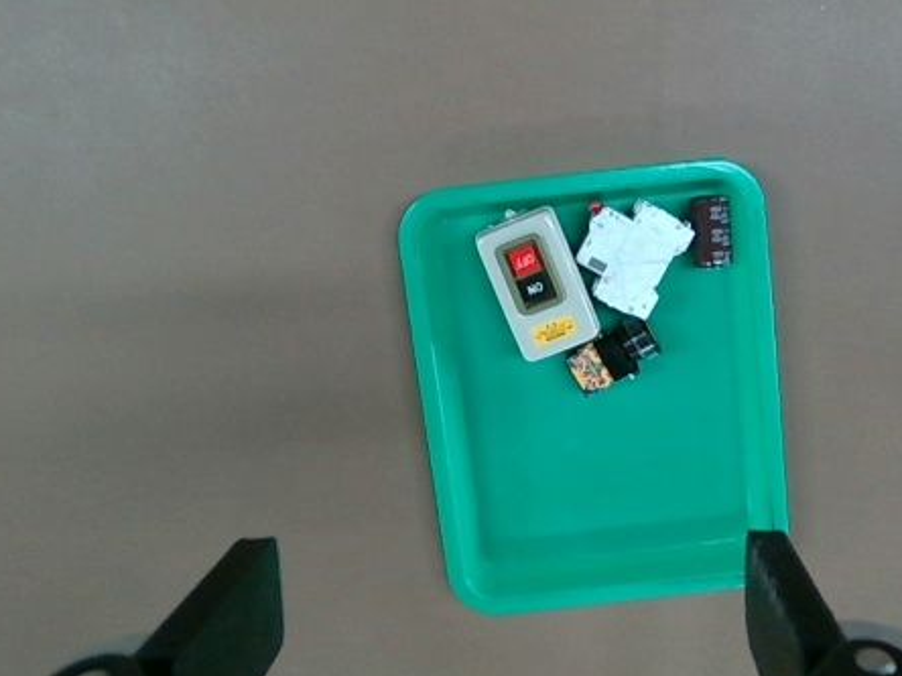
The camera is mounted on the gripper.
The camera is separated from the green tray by 62.2 cm.
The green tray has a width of 26.2 cm.
